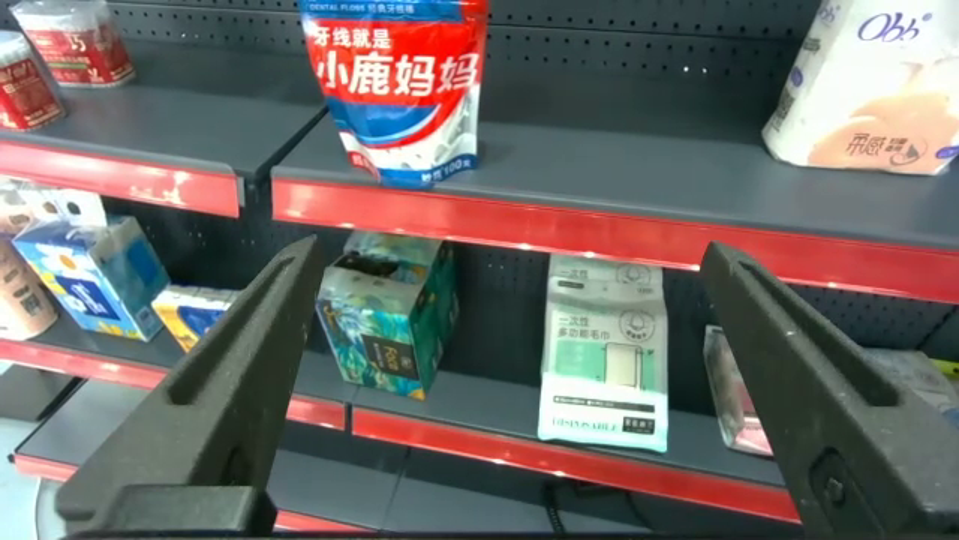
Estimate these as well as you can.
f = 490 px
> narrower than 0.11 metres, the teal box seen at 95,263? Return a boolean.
false
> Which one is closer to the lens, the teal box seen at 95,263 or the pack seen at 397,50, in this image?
the pack
